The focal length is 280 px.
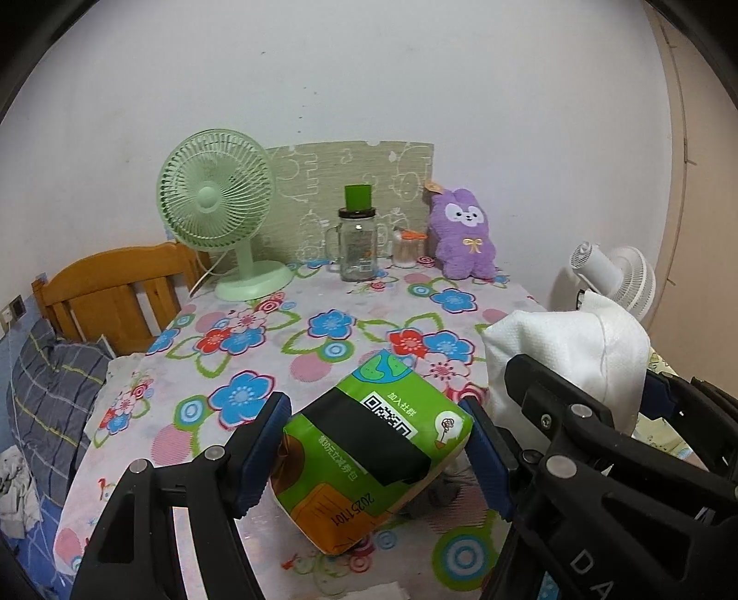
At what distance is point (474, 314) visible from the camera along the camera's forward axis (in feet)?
1.47

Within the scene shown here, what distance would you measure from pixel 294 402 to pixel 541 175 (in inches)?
30.95

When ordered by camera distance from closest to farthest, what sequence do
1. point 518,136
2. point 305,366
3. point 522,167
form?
point 305,366 < point 518,136 < point 522,167

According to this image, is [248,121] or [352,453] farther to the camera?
[248,121]

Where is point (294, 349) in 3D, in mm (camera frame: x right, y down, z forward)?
(-106, 36, 378)

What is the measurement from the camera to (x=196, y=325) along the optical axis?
0.43 m

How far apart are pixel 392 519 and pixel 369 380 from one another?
0.508 feet

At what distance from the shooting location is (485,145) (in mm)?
551

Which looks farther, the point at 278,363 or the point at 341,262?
the point at 341,262

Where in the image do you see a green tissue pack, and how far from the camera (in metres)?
[369,443], 0.089 metres

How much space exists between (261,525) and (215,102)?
76.6 cm

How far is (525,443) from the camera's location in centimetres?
10.1

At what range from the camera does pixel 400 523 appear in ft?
0.60

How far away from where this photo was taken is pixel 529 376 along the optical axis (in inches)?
3.66

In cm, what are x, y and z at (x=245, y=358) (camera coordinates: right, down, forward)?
(-17.4, 4.9, 36.1)

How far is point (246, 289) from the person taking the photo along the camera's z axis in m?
0.51

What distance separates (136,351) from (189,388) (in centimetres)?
66.4

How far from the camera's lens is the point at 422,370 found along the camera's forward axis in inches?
13.36
